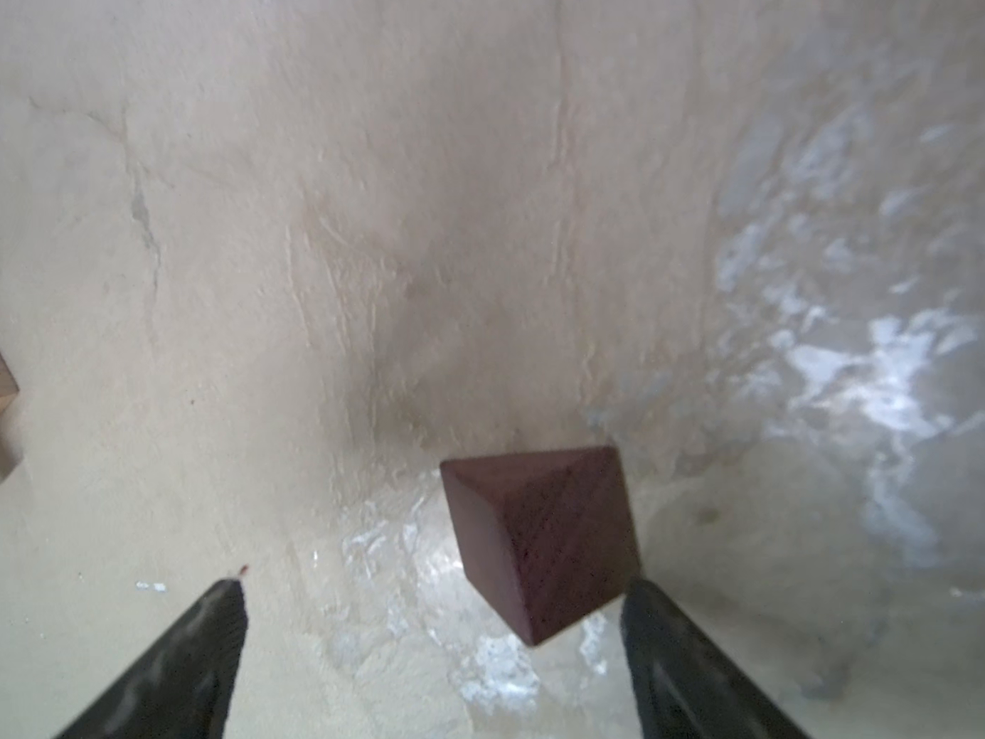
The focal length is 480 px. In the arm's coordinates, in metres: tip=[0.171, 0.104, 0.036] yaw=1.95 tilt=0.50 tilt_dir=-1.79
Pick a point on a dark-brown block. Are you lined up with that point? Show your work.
Dark-brown block: pixel (542, 540)
Going straight down, the gripper lands at: (463, 558)
Error right in the picture ≈ 0.019 m
Error up in the picture ≈ 0.016 m
Picture right, in the arm's axes = (cos(yaw), sin(yaw)) = (cos(1.95), sin(1.95)) = (-0.370, 0.929)
Picture up, in the arm's axes = (-sin(yaw), cos(yaw)) = (-0.929, -0.370)
Move = error right · picture right + error up · picture up = 0.019 · (-0.370, 0.929) + 0.016 · (-0.929, -0.370) = (-0.022, 0.012) m
Goal = tip + move = (0.171, 0.104) + (-0.022, 0.012) = (0.149, 0.116) m
Length of the move = √((-0.022)² + 0.012²) = 0.025 m
Lined up (within 0.02 m)? 0.025 ≥ 0.02, so no
